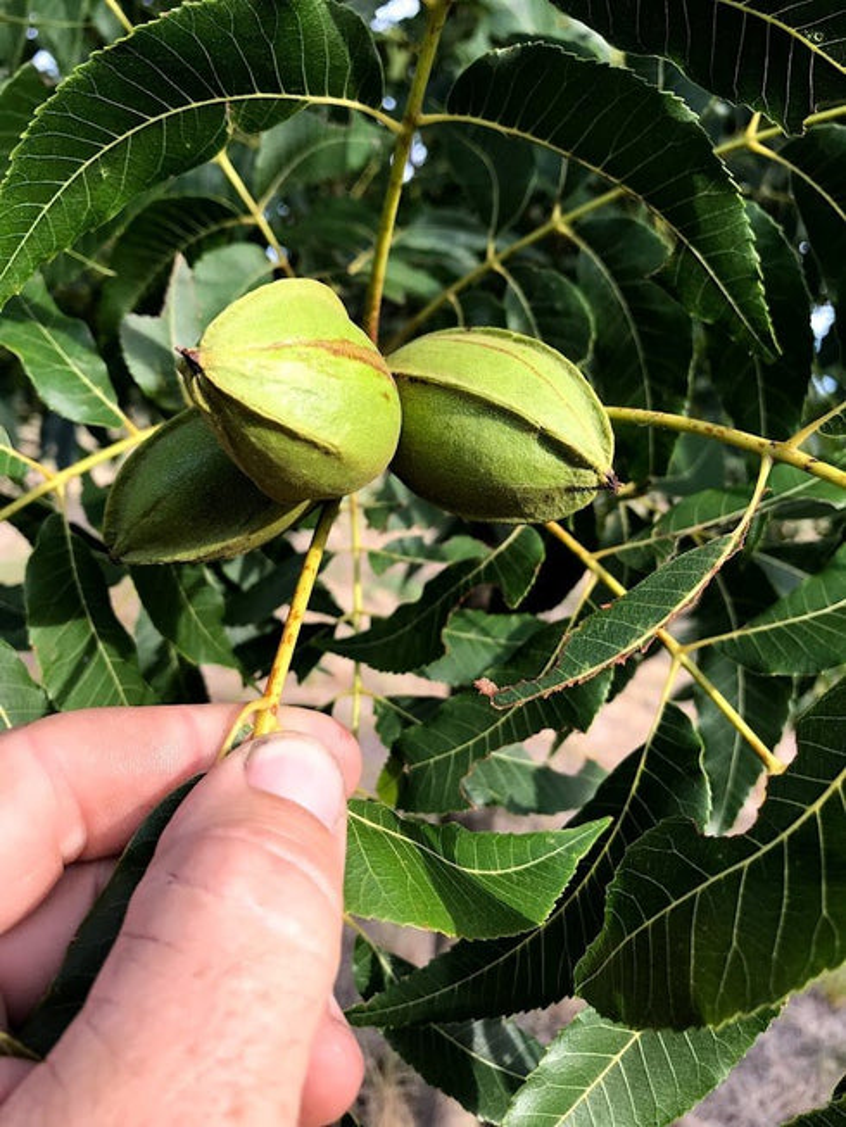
Between the green pecan fruit at (499, 427) and the yellow-green twig at (670, 641), which is nearer the lens? Tell me briefly. -> Looks like the green pecan fruit.
Could a parallel gripper set to 0.02 meters close around the green pecan fruit at (499, 427)? -> no
Judging from the image, how far is the yellow-green twig at (670, 641) from the green pecan fruit at (499, 427), in m? Round it. Tell me briefly. -> Just about 0.07 meters.
